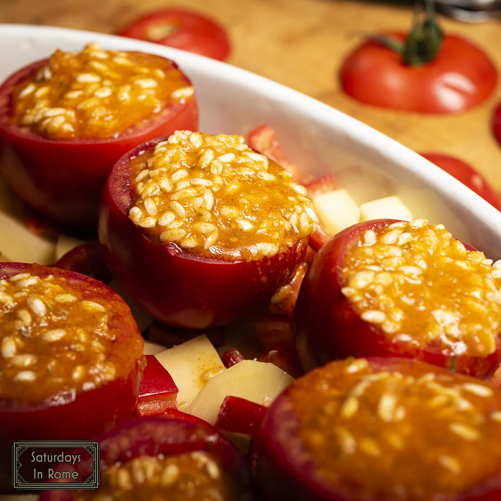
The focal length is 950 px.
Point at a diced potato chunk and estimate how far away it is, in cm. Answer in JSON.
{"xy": [240, 386], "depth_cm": 31.8}
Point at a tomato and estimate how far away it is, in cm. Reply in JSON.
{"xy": [183, 268], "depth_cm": 31.2}
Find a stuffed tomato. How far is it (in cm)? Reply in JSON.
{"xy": [202, 228], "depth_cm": 31.1}
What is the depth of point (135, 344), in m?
0.294
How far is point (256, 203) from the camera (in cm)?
32.3
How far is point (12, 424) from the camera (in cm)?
27.4
